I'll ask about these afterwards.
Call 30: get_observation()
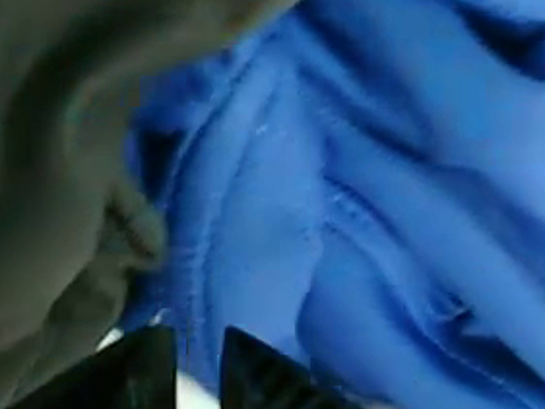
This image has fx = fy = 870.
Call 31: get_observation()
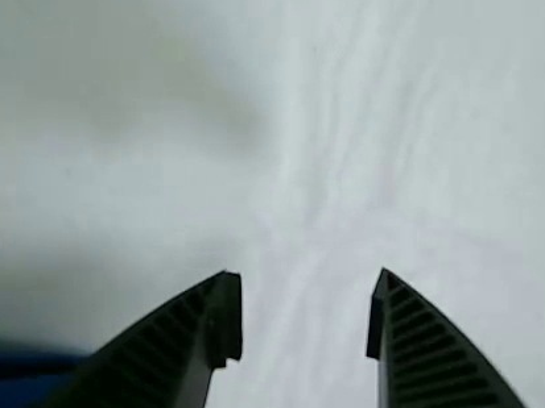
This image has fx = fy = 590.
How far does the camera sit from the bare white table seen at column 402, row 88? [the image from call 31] About 150 millimeters.
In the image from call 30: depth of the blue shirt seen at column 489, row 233 It's 148 millimeters away.
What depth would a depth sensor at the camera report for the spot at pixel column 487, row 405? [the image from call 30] I'd estimate 159 millimeters.
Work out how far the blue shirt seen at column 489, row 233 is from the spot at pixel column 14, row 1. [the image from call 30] Roughly 84 millimeters in a straight line.
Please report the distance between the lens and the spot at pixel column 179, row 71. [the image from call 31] The depth is 148 millimeters.
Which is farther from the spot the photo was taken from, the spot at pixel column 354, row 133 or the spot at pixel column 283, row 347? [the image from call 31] The spot at pixel column 283, row 347 is more distant.
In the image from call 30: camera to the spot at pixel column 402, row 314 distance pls It's 159 millimeters away.
